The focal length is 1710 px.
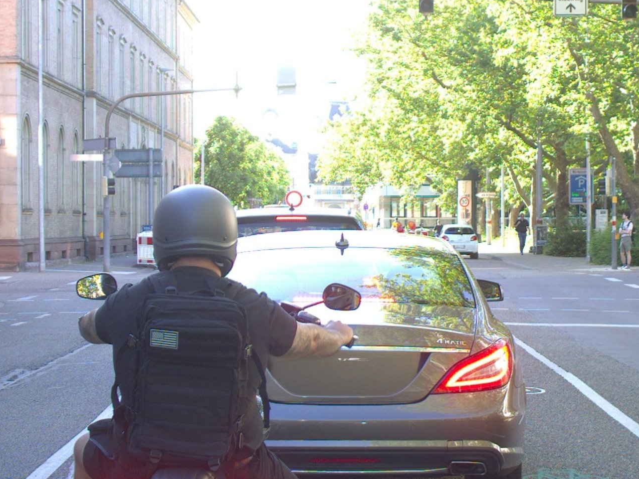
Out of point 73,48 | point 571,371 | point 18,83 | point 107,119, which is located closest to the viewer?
point 571,371

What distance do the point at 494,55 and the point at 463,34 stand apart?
656cm

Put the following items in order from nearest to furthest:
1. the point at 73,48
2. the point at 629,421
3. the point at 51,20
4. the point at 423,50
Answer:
the point at 629,421
the point at 51,20
the point at 73,48
the point at 423,50

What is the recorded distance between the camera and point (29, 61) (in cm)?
4844

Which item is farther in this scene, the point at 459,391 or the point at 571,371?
the point at 571,371

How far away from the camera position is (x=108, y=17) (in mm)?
60900

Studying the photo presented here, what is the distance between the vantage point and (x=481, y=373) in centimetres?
804

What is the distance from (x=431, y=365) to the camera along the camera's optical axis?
8.04 m

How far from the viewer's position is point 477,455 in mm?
7921

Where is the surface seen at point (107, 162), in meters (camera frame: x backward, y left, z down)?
(-60.91, 7.53, -2.71)

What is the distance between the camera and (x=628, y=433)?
1213cm

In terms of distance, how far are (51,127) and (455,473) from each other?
44.6 m

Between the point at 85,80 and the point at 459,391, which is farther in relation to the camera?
the point at 85,80

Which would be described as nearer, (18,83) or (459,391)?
(459,391)

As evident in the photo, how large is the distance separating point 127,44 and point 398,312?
59.5m

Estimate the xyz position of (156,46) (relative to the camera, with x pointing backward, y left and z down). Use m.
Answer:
(-75.25, 7.16, -8.42)

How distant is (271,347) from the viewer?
197 inches

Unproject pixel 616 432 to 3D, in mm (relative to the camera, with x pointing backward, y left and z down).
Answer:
(-12108, -2110, 1366)

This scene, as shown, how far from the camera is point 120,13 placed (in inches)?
2529

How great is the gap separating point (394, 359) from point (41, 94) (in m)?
43.0

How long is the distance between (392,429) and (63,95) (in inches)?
1839

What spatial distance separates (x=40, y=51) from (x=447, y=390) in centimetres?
4427

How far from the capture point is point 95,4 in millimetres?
59399
